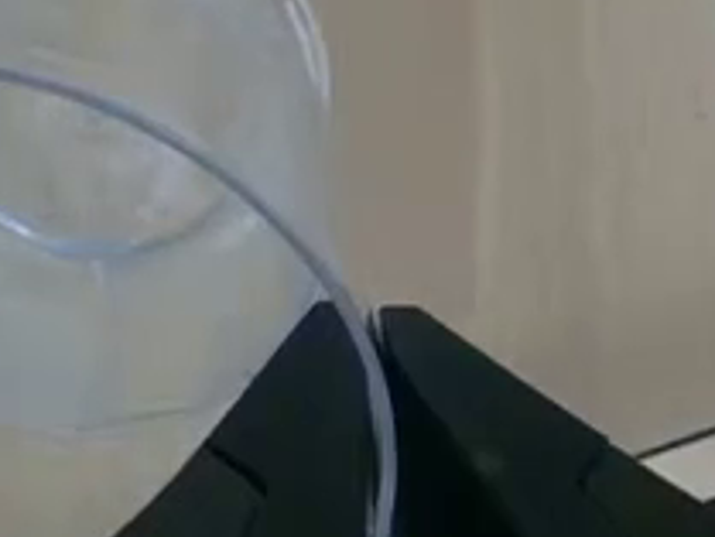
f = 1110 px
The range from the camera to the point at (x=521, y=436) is 8.0 cm.
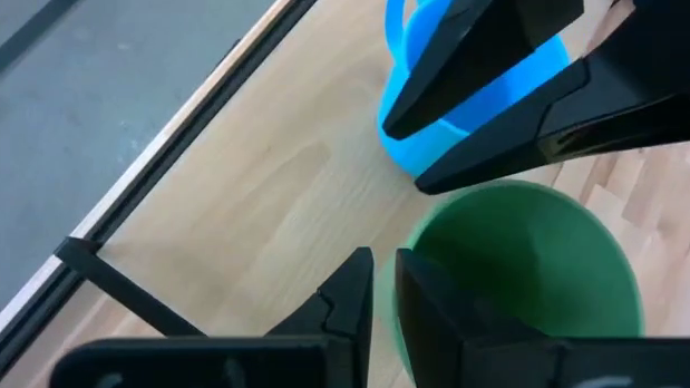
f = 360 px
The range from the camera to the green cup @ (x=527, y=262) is 15.4 cm.
